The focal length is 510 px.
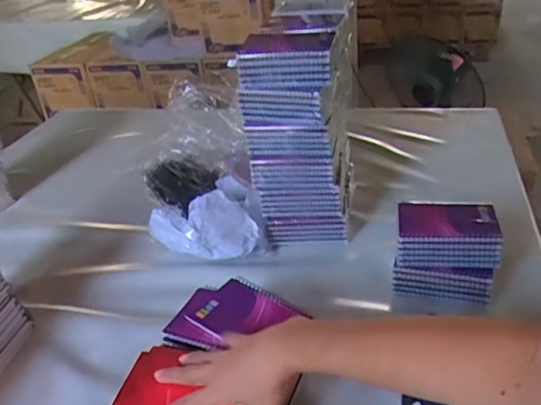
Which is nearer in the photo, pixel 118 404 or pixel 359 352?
pixel 359 352

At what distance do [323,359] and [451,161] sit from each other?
805mm

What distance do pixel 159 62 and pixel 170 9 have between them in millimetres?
322

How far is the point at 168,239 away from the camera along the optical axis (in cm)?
82.6

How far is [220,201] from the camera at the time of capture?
2.645 feet

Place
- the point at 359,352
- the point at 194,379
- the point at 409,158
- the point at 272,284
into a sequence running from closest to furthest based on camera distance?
the point at 359,352 → the point at 194,379 → the point at 272,284 → the point at 409,158

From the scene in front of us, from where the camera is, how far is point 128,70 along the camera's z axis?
207.5 cm

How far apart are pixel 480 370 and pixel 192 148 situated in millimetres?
657

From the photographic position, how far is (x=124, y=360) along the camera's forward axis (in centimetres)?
67.1

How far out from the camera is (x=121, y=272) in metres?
0.837

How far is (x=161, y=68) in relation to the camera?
202.4 cm

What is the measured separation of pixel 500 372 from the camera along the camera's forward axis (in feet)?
1.188

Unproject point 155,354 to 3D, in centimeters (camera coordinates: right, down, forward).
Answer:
(-12.4, 16.3, 54.9)

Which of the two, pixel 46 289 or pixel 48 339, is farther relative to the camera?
pixel 46 289

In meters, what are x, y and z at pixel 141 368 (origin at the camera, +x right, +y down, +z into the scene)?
(-0.133, 0.171, 0.528)

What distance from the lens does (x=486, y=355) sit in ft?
1.205

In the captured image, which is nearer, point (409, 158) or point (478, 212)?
point (478, 212)

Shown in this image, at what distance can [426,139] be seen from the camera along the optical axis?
1.104 meters

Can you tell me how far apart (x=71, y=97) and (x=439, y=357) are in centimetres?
207.7

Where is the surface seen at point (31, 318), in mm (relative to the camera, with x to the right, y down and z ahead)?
(-344, 168, 738)

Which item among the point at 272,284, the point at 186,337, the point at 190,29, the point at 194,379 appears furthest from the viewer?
the point at 190,29

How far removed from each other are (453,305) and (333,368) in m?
0.350

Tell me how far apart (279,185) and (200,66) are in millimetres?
1388
